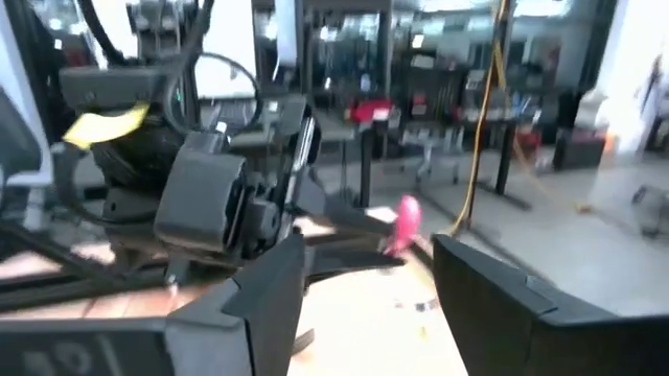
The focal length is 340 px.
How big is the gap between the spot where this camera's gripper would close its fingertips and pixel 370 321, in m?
0.408

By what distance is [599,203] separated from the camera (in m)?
3.095

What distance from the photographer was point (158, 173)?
0.223 meters

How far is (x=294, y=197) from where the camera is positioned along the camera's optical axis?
8.25 inches

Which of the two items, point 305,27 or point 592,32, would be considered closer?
point 305,27

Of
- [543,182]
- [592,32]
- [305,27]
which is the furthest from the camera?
[592,32]

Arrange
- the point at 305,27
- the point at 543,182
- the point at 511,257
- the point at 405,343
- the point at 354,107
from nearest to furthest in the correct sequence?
the point at 405,343 → the point at 305,27 → the point at 511,257 → the point at 354,107 → the point at 543,182

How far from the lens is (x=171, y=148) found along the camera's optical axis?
0.215m

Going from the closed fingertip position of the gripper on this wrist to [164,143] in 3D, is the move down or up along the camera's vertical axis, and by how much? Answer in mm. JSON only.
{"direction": "up", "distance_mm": 47}

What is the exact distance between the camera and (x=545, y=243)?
2.421 m

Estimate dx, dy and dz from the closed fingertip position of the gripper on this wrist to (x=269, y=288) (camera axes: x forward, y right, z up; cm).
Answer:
(-4.1, -2.5, -0.2)

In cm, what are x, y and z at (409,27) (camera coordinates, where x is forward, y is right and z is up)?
(367.3, 74.5, 175.9)

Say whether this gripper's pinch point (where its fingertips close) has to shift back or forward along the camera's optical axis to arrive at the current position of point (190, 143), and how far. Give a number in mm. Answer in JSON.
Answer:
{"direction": "forward", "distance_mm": 66}

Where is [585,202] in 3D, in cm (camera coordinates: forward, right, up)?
(312.3, 227.8, -12.0)

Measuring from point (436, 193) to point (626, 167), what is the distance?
8.888 ft

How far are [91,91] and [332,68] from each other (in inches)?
139.89

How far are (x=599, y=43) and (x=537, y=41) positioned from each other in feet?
2.730

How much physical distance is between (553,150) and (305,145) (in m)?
4.859

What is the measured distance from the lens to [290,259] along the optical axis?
8.3 cm

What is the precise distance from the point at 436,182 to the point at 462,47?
5.256ft

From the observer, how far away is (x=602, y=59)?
446.6cm

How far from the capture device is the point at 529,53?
445.0 centimetres

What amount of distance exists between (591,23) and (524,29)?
0.929 meters

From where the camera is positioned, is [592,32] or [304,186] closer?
[304,186]

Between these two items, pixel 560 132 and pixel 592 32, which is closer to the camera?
pixel 560 132

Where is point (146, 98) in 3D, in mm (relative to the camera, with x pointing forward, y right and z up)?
(199, -115, 54)

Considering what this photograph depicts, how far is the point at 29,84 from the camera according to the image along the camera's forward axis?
260.3 centimetres
